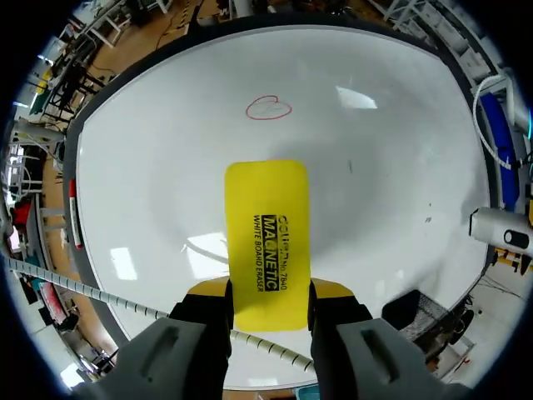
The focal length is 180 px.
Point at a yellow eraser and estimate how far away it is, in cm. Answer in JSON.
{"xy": [267, 192], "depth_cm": 9.0}
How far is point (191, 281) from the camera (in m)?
0.177
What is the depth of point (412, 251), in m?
0.168
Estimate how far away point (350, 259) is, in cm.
17.1
